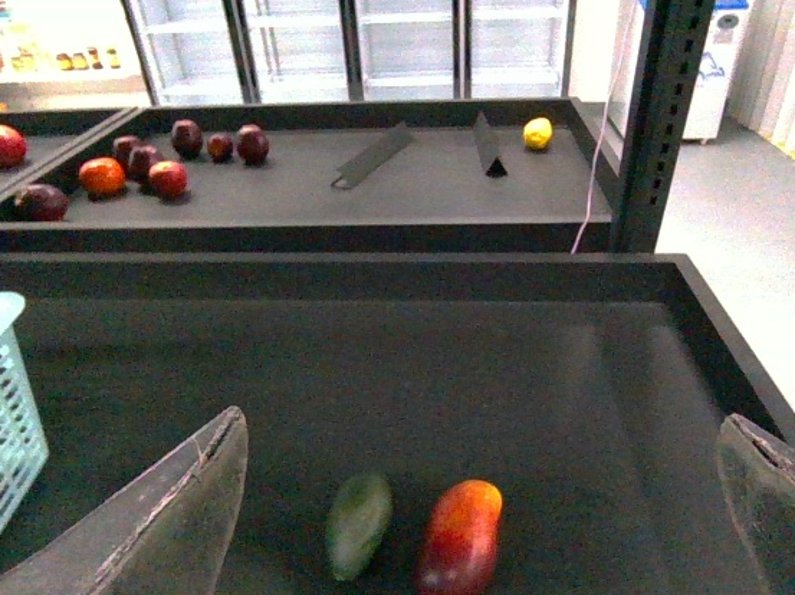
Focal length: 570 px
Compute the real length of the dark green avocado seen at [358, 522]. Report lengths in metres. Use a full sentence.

End to end, the dark green avocado seen at [358, 522] spans about 0.096 metres.

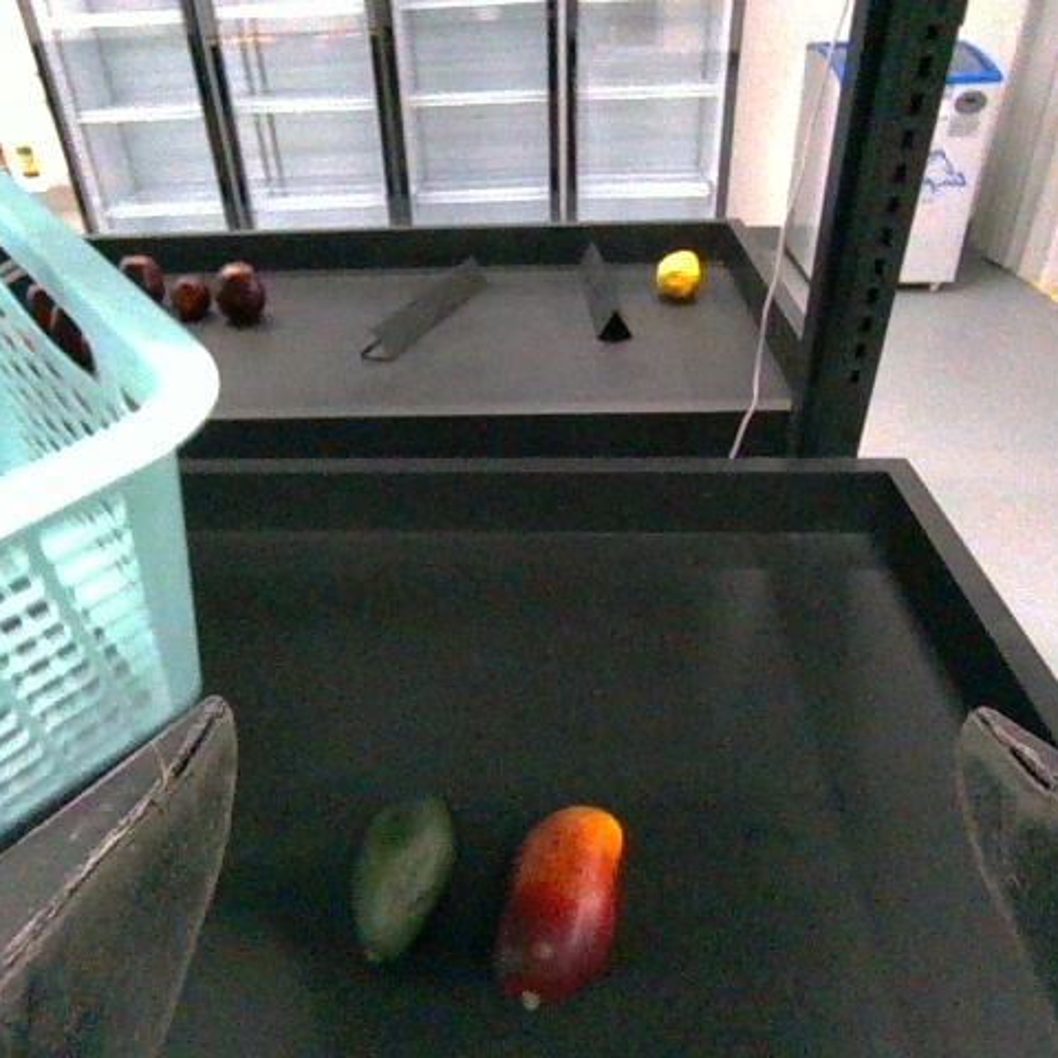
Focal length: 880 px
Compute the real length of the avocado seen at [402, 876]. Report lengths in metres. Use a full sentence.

End to end, the avocado seen at [402, 876] spans about 0.095 metres.

